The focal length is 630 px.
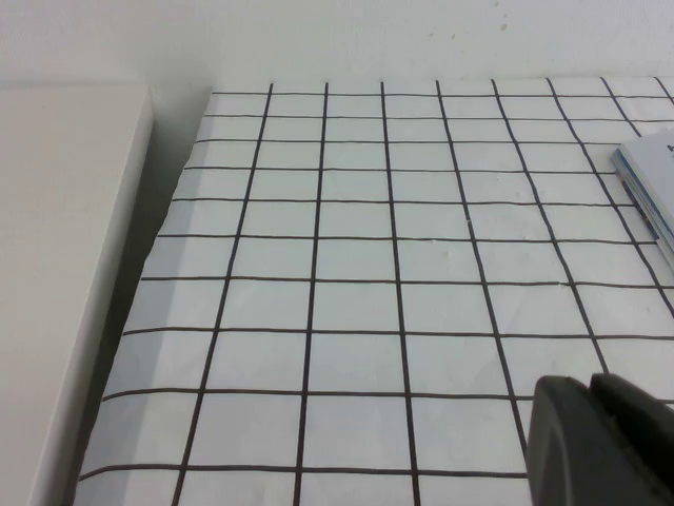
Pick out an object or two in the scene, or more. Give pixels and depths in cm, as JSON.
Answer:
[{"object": "white ledge", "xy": [63, 263], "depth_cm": 38.2}, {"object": "book", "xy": [652, 179], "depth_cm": 41.7}]

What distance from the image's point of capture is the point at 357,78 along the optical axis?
56.6cm

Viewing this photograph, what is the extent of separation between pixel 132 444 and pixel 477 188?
0.277 meters

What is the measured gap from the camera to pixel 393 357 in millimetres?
321

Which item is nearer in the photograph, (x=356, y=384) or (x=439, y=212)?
(x=356, y=384)

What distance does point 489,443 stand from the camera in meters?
0.283

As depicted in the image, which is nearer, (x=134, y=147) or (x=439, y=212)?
(x=439, y=212)

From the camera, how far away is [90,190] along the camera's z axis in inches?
17.38

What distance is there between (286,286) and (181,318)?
0.061 metres

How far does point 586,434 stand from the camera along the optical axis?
88 millimetres

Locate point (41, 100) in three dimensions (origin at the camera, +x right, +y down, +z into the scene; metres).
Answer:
(-0.248, -0.137, 0.546)

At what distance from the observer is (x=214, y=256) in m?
0.385

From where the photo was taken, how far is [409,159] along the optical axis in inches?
18.42

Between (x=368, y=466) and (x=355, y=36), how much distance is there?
0.386 metres

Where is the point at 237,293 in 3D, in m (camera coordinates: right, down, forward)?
(-0.054, 0.018, 0.359)

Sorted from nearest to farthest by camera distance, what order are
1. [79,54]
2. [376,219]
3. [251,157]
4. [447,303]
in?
[447,303] < [376,219] < [251,157] < [79,54]

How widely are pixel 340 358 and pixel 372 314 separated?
0.118 ft

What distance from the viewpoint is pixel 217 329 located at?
13.27 inches
